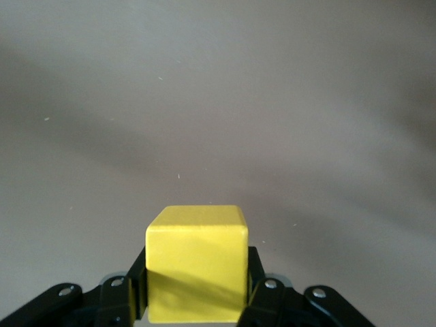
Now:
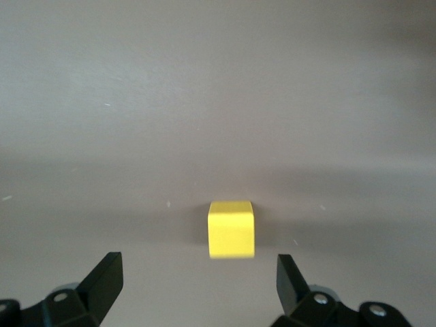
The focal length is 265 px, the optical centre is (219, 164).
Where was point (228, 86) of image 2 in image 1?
[264, 105]
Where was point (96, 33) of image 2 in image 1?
[174, 13]
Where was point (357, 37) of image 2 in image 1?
[380, 109]
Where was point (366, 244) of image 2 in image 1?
[315, 263]
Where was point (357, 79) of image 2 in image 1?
[365, 141]
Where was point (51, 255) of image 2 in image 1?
[66, 178]
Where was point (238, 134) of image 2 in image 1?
[256, 145]
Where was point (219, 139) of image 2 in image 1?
[240, 143]
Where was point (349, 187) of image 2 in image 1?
[321, 218]
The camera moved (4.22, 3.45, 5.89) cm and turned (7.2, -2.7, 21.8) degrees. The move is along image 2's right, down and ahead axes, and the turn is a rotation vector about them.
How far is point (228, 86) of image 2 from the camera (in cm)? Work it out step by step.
In image 1: (264, 105)
Lens distortion: small
With the camera's turn undone = (264, 105) rotated by (-7.2, 2.7, -21.8) degrees = (257, 124)
Shift in y = 124 - 86 = 38 px
Pixels from centre = 124 - 164 = -40 px
Depth = (focal length · move down - pixels from centre · move ahead) / shift = (265 · 3.45 - (-40) · 5.89) / 38 = (914.25 - (-235.6)) / 38 = 1149.85 / 38 = 30.3 cm
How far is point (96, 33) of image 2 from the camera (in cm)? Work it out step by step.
In image 1: (174, 13)
Lens distortion: small
With the camera's turn undone = (174, 13) rotated by (-7.2, 2.7, -21.8) degrees = (145, 78)
Shift in x = 145 - 96 = 49 px
Pixels from centre = 145 - 219 = -74 px
Depth = (focal length · move right - pixels from centre · move ahead) / shift = (265 · 4.22 - (-74) · 5.89) / 49 = (1118.3 - (-435.86)) / 49 = 1554.16 / 49 = 31.7 cm
